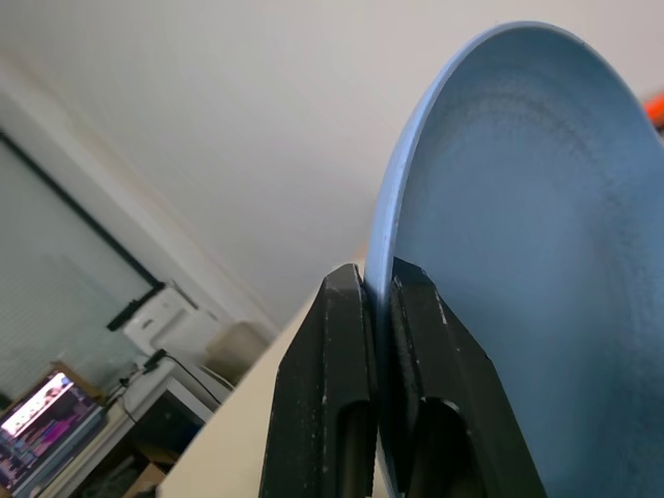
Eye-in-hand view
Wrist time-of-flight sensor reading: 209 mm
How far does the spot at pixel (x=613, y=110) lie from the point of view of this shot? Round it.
approx. 7 in
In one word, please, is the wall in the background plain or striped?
Plain
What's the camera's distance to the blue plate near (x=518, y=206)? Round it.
approx. 6 in
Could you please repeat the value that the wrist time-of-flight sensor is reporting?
The wrist time-of-flight sensor is reporting 209 mm.
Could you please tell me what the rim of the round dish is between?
The black gripper jaws
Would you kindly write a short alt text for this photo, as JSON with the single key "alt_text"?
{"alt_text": "A black gripper holding a blue plate by its rim, with a pale wall and a lit screen in the blurred background"}
